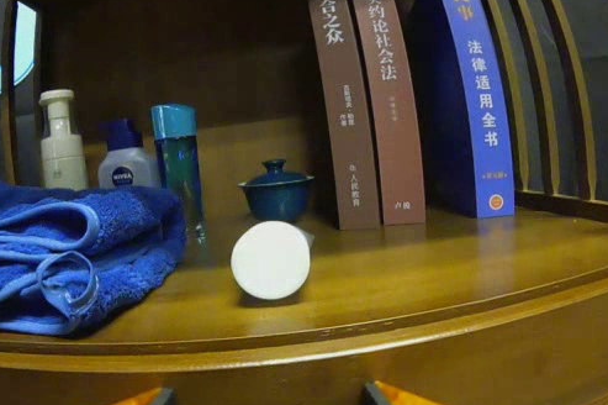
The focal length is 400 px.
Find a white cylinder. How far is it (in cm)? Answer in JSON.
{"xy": [269, 259], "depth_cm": 17.9}
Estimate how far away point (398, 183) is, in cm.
33.0
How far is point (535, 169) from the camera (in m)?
0.33
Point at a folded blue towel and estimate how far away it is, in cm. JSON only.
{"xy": [27, 257], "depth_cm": 16.2}
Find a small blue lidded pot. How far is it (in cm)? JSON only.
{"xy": [276, 193], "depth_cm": 37.5}
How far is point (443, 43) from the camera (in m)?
0.31
